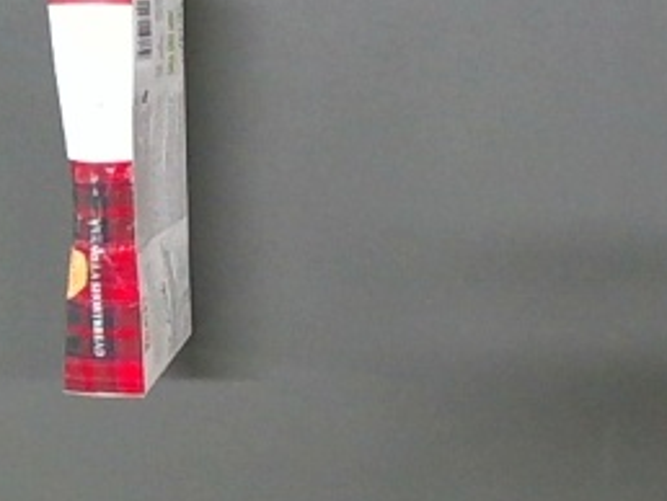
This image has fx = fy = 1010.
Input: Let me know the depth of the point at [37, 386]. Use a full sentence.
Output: The z-distance from the camera to the point at [37, 386] is 0.594 m.
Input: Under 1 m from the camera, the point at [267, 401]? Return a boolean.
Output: True
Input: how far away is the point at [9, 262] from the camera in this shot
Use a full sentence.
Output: From where the picture was taken, the point at [9, 262] is about 0.573 m away.
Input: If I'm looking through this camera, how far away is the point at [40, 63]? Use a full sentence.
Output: The point at [40, 63] is at a depth of 0.542 m.
